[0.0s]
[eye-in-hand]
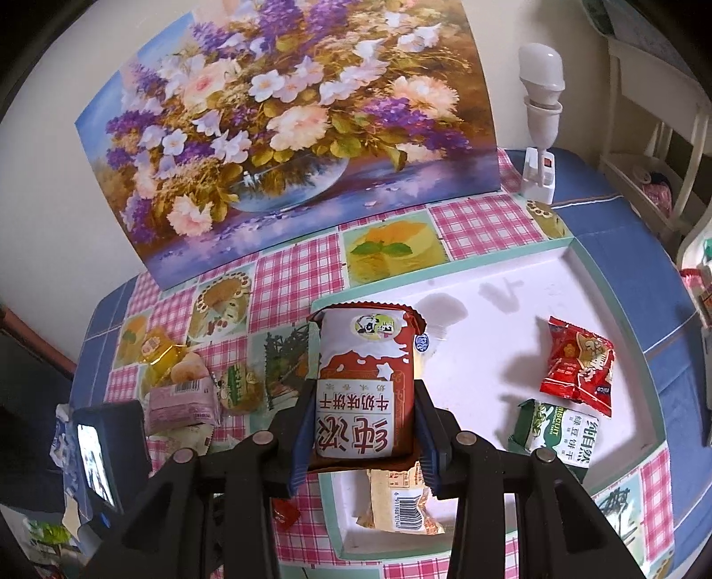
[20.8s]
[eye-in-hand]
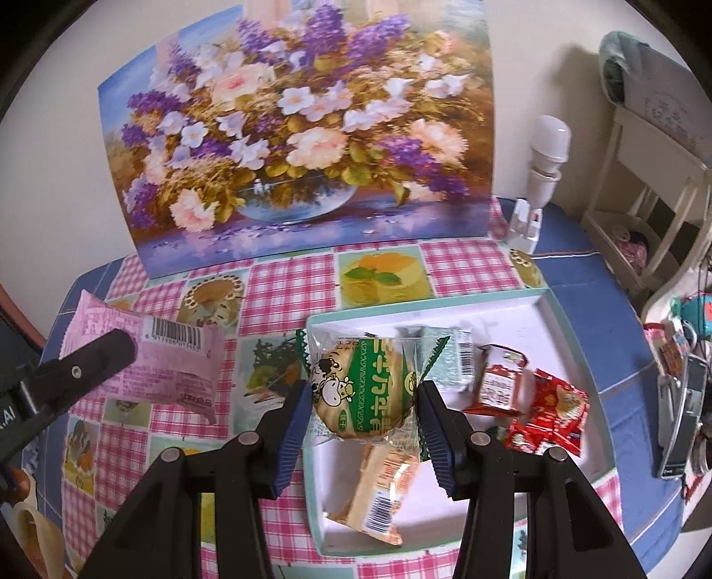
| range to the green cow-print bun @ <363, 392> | 12 centimeters. |
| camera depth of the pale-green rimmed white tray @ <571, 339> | 25 centimeters. |
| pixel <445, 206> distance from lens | 36 centimeters. |
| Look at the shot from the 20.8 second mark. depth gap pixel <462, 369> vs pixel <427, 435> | 14 centimeters. |
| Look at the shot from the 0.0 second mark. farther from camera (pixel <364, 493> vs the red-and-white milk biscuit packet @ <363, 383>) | Pixel <364, 493>. |
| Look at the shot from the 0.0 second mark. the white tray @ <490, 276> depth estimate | 26 centimeters. |
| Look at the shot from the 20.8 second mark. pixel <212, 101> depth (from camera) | 24 centimeters. |
